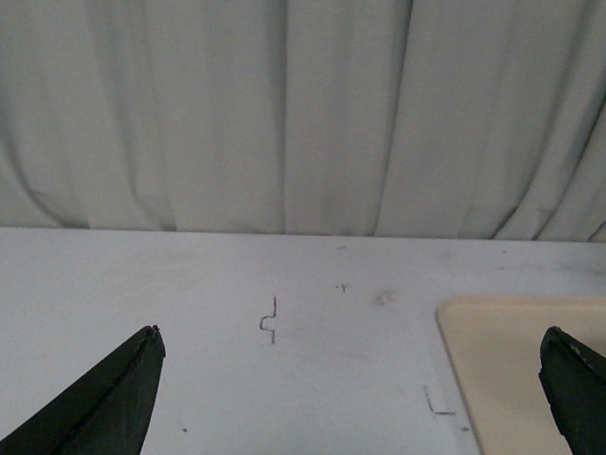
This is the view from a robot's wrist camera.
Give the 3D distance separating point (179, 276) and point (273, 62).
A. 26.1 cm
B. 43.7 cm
A.
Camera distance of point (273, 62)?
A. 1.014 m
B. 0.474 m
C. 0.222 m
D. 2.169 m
B.
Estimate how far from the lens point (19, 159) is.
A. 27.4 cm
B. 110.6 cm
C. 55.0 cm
C.
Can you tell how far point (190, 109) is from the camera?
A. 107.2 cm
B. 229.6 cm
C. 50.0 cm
C.
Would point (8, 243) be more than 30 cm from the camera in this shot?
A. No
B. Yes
B.
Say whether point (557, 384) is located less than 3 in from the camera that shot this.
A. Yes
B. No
B.
